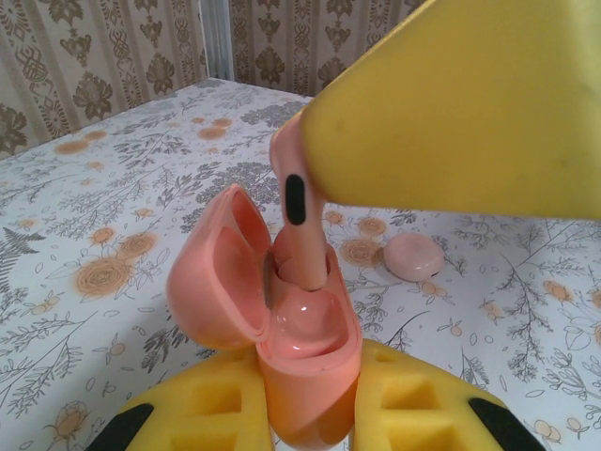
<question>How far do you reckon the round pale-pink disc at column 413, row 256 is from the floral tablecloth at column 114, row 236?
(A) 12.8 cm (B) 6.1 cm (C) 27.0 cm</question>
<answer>(C) 27.0 cm</answer>
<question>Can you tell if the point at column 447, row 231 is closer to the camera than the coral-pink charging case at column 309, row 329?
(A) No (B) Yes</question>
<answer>(A) No</answer>
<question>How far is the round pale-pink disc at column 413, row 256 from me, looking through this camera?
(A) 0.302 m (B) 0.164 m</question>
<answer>(A) 0.302 m</answer>
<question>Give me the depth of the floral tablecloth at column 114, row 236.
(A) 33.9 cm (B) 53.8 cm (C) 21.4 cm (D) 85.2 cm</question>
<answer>(A) 33.9 cm</answer>
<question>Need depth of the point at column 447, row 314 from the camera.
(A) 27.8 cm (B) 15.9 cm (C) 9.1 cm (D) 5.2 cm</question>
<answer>(A) 27.8 cm</answer>
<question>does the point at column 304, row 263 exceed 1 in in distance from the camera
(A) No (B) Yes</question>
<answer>(B) Yes</answer>
